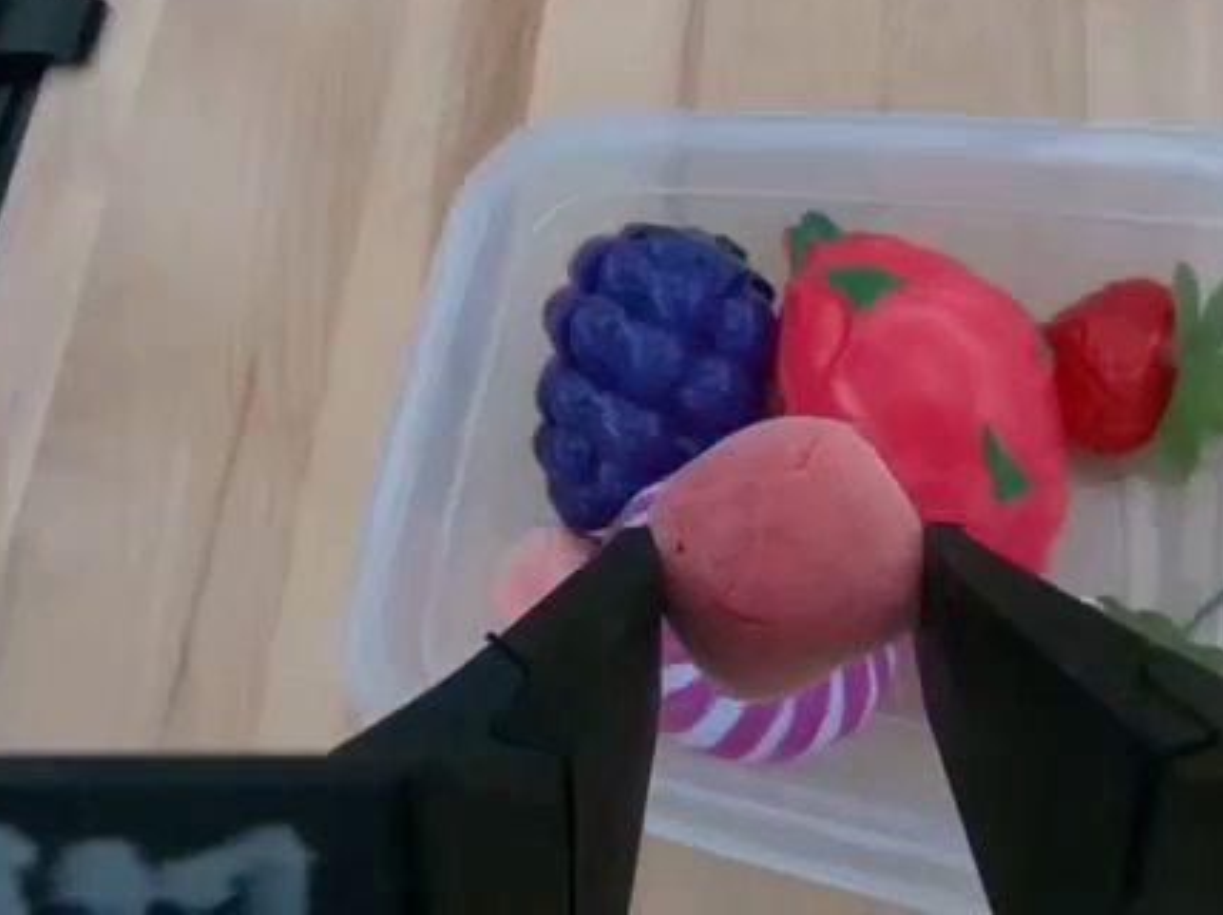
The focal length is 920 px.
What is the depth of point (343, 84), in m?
0.271
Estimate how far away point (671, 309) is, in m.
0.169
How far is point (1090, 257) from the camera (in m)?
0.198
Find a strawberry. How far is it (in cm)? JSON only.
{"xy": [1164, 383], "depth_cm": 16.4}
